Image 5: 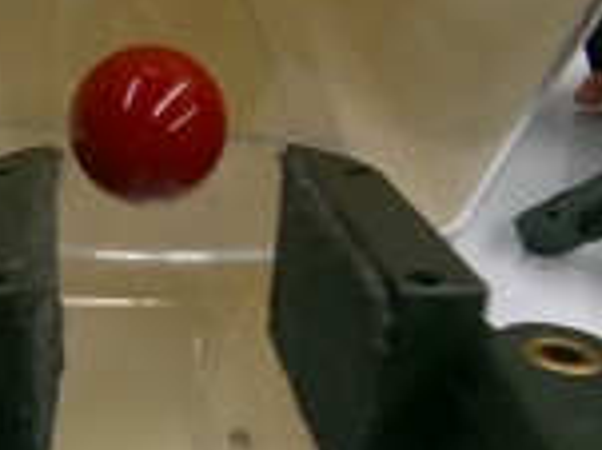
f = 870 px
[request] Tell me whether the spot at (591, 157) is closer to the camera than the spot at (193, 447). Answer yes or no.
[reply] No
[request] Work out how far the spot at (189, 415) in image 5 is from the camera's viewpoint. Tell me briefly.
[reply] About 215 millimeters.
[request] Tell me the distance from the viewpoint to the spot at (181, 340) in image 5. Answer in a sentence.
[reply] It's about 234 millimeters away.
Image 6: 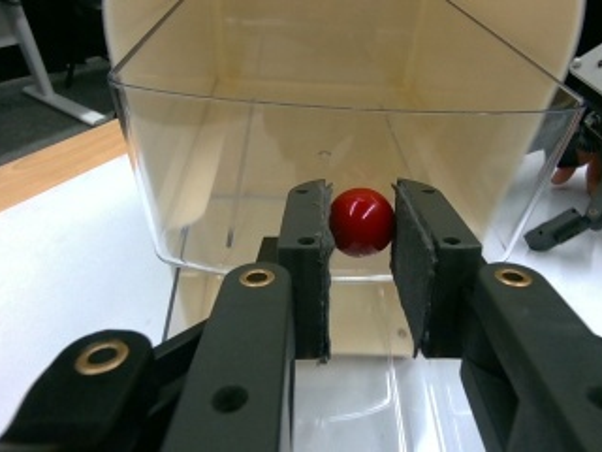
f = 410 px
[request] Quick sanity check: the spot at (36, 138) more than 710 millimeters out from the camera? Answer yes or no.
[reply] Yes
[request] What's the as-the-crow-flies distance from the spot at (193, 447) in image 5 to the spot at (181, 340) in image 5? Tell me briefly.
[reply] ~36 millimeters
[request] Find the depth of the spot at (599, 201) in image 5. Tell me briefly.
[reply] Roughly 305 millimeters.
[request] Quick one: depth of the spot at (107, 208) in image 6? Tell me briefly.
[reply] 320 millimeters.
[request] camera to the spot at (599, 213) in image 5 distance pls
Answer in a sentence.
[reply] I'd estimate 311 millimeters.
